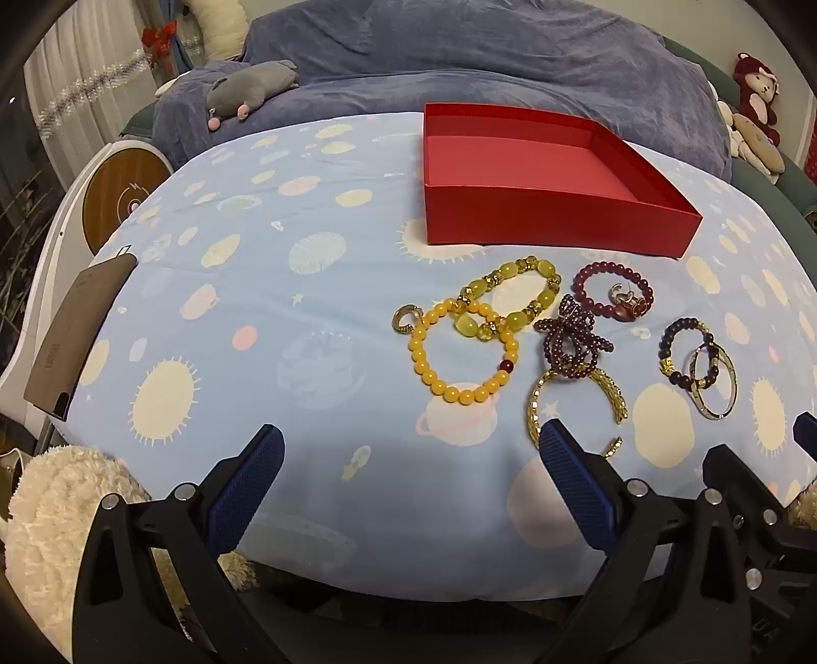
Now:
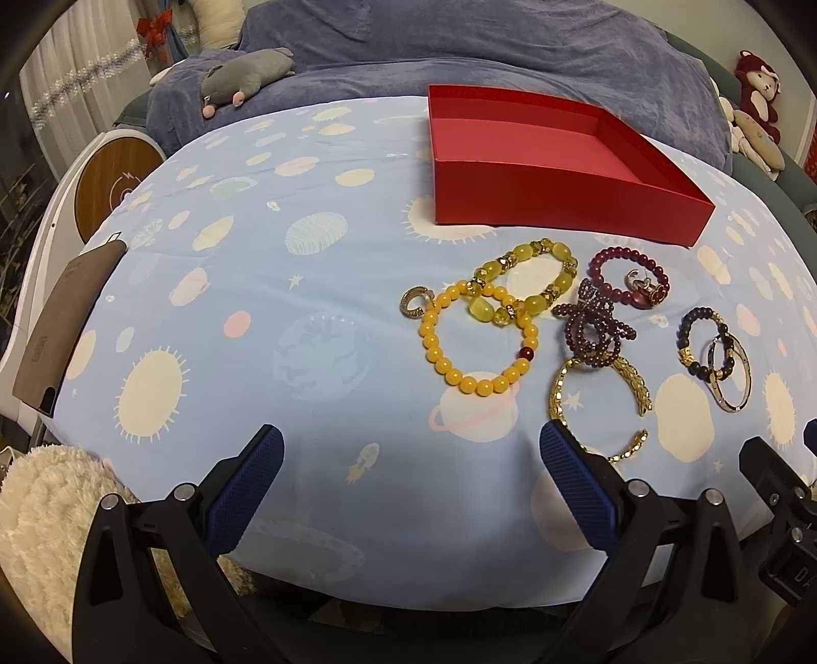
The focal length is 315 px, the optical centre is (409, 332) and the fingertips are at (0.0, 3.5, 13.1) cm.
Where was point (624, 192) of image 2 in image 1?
[611, 209]
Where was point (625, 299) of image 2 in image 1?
[607, 312]
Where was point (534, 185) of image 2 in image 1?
[522, 205]
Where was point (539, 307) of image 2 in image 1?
[521, 322]
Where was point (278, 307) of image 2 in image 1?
[281, 323]
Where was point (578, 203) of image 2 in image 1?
[563, 221]
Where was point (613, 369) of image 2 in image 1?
[591, 379]
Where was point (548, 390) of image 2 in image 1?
[527, 400]
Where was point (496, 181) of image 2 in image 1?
[485, 203]
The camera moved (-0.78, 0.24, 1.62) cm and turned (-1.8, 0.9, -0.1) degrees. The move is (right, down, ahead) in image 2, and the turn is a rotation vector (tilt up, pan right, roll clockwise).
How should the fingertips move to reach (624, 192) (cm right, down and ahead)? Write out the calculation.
In image 1: (611, 209)
Lens distortion: too large to triangulate
Depth by eye ≈ 16.3 cm
Right of the camera ≈ 14.7 cm
Down from the camera ≈ -9.6 cm
From the fingertips = (right, down, depth) - fingertips = (14.7, -9.6, 16.3) - (0.0, 3.5, 13.1) = (14.7, -13.1, 3.2) cm
Is that point where the fingertips would close? no
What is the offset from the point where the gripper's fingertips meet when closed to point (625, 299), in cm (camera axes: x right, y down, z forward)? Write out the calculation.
In image 1: (607, 312)
Lens distortion: too large to triangulate
Depth by eye ≈ 16.1 cm
Right of the camera ≈ 13.4 cm
Down from the camera ≈ -2.1 cm
From the fingertips = (right, down, depth) - fingertips = (13.4, -2.1, 16.1) - (0.0, 3.5, 13.1) = (13.4, -5.6, 3.0) cm
Is that point where the fingertips would close? no
